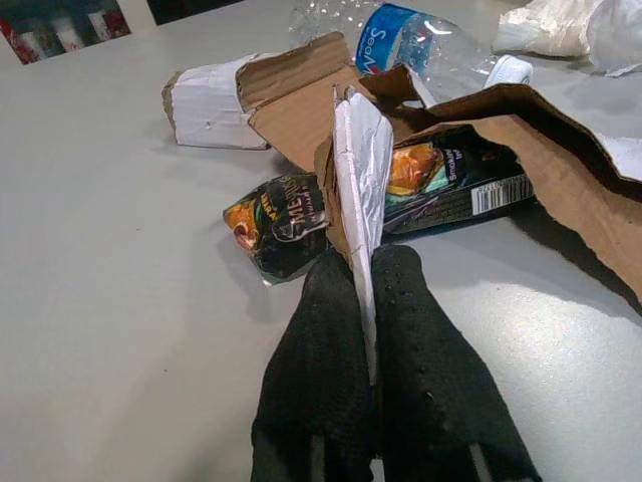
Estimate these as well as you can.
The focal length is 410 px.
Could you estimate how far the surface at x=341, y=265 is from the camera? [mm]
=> 86 mm
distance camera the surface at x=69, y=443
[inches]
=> 4.7 in
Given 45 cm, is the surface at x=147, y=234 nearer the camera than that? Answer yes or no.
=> yes
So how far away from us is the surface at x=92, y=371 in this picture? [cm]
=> 13.8 cm
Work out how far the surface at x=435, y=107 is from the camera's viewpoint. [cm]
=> 16.8 cm
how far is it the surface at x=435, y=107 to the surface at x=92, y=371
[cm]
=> 16.3 cm
